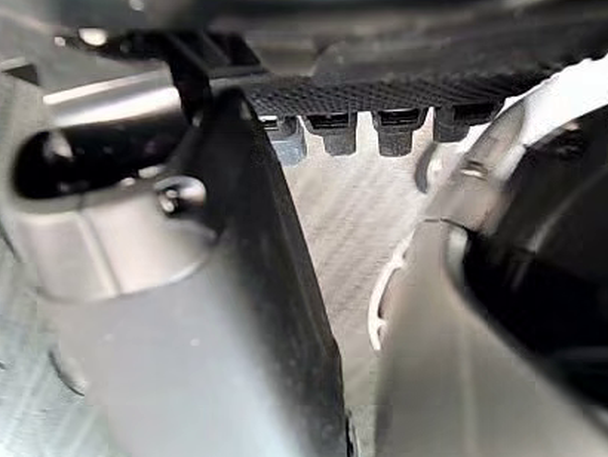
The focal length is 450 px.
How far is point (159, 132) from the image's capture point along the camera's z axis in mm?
54

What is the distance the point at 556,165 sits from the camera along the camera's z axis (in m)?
0.077

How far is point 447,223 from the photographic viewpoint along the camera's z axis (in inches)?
3.36

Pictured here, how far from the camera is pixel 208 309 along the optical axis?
0.162 ft

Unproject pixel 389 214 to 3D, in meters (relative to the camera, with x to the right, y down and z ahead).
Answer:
(0.133, -0.021, 0.689)

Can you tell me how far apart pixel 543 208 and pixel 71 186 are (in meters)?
0.069

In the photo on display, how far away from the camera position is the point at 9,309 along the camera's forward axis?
1.061 metres

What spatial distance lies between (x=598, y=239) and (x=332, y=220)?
2.169 ft

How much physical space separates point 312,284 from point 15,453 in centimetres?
152.9

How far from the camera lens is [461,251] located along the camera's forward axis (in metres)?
0.075

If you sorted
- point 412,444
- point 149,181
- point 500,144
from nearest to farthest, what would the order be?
point 149,181 < point 412,444 < point 500,144

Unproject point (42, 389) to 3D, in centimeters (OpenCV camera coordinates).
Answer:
(-61.2, 38.2, 112.2)

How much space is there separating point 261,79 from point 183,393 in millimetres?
43

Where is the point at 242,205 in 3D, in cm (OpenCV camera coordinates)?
(-0.7, -0.3, 5.3)

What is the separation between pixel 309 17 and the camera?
47 mm

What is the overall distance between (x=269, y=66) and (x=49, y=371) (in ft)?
4.037

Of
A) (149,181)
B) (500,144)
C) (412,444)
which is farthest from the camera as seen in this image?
(500,144)

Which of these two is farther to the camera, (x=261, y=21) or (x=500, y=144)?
(x=500, y=144)

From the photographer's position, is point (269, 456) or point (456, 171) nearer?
point (269, 456)

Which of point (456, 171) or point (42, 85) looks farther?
point (456, 171)

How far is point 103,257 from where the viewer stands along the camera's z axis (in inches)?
1.78

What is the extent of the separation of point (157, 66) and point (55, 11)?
1.0cm

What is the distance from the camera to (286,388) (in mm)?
61
